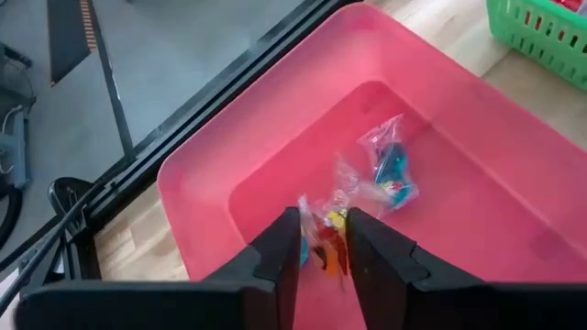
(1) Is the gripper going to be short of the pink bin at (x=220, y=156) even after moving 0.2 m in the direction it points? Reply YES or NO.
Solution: NO
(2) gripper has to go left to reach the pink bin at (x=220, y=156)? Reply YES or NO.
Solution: YES
